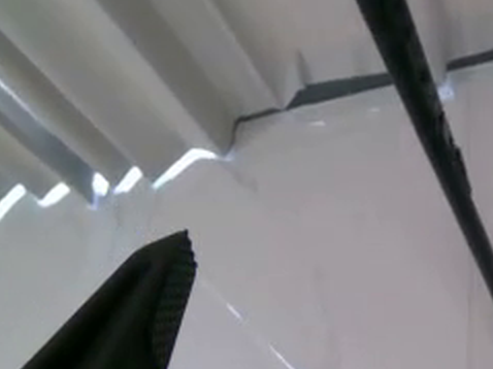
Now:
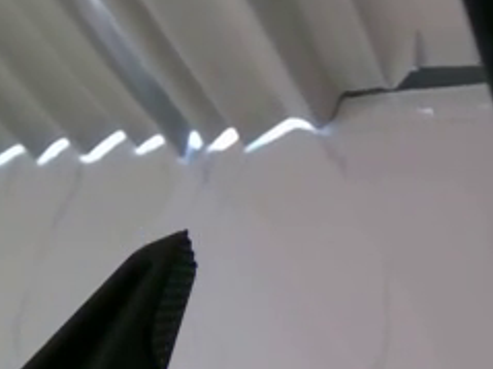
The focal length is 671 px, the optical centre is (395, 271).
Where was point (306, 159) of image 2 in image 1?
[215, 186]
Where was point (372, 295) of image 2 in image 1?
[309, 298]
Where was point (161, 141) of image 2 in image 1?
[66, 189]
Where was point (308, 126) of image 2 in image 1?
[211, 155]
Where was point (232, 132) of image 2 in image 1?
[135, 171]
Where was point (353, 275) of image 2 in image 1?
[287, 283]
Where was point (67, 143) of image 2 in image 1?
out of view
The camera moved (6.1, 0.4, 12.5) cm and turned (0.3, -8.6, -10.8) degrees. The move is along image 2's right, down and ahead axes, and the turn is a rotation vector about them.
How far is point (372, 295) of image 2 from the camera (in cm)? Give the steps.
Match in image 1: (309, 298)
Lens distortion: small
With the camera's turn undone = (309, 298) rotated by (-0.3, 8.6, 10.8) degrees = (406, 294)
Shift in x = 406 − 372 = 34 px
Pixels from centre = 406 − 395 = 11 px
Depth = (focal length × move right − pixels from centre × move ahead) ÷ shift = (671 × 6.1 − 11 × 12.5) ÷ 34 = (4093.1 − 137.5) ÷ 34 = 3955.6 ÷ 34 = 116.3 cm
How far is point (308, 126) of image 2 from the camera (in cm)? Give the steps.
Match in image 1: (211, 155)
Lens distortion: small
With the camera's turn undone = (211, 155) rotated by (-0.3, 8.6, 10.8) degrees = (339, 139)
Shift in x = 339 − 308 = 31 px
Pixels from centre = 339 − 395 = -56 px
Depth = (focal length × move right − pixels from centre × move ahead) ÷ shift = (671 × 6.1 − (-56) × 12.5) ÷ 31 = (4093.1 − (-700)) ÷ 31 = 4793.1 ÷ 31 = 154.6 cm
